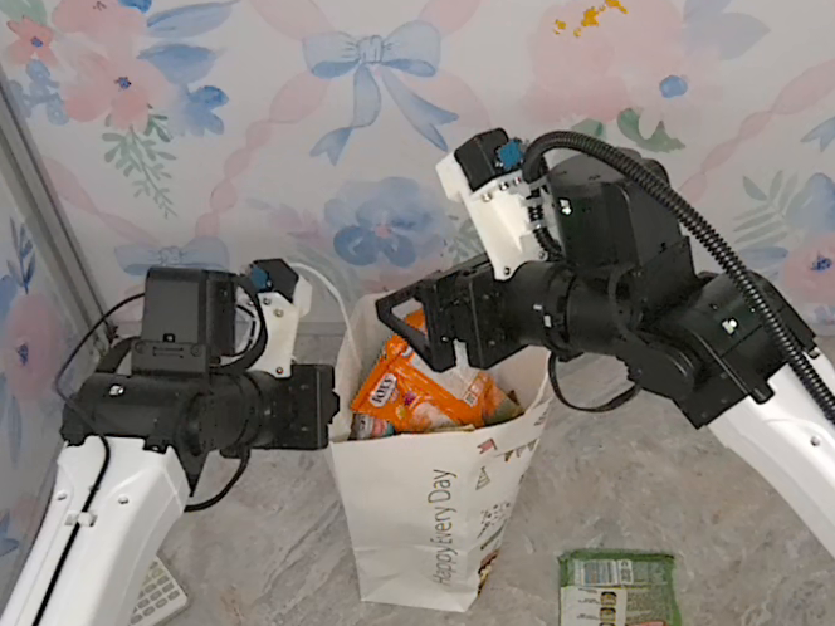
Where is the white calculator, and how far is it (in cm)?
(160, 597), 97.2 cm
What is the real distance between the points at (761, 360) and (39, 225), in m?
0.907
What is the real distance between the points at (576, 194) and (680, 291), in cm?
8.4
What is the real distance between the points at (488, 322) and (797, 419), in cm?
21.5
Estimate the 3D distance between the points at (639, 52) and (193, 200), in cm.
54.4
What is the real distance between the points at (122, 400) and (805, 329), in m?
0.401
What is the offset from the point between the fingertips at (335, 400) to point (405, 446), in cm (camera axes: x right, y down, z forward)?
6.5, 4.0, -3.1
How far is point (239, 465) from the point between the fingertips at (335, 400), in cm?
13.4
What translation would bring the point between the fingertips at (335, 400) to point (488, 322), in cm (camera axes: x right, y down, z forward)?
13.6, -4.6, -19.8
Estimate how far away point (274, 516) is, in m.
1.049
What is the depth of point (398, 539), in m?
0.887
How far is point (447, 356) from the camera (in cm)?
63.8
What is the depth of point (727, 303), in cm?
52.4
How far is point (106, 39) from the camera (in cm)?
96.0
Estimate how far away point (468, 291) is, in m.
0.608
